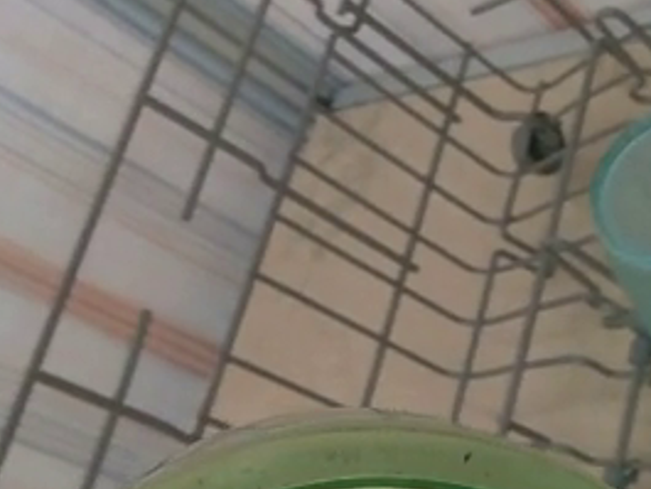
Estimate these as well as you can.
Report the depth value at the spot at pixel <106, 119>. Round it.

The z-distance from the camera to the spot at pixel <106, 119> is 79 cm.

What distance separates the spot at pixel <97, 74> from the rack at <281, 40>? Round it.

The Euclidean distance from the spot at pixel <97, 74> to the rack at <281, 40> measures 16 cm.

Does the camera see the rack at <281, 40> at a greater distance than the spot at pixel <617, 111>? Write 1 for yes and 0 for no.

1

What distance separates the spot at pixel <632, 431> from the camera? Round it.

Along the camera's viewing axis, the spot at pixel <632, 431> is 43 cm out.

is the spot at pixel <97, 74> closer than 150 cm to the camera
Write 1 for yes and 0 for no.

1

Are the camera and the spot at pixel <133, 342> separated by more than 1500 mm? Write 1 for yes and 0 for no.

0

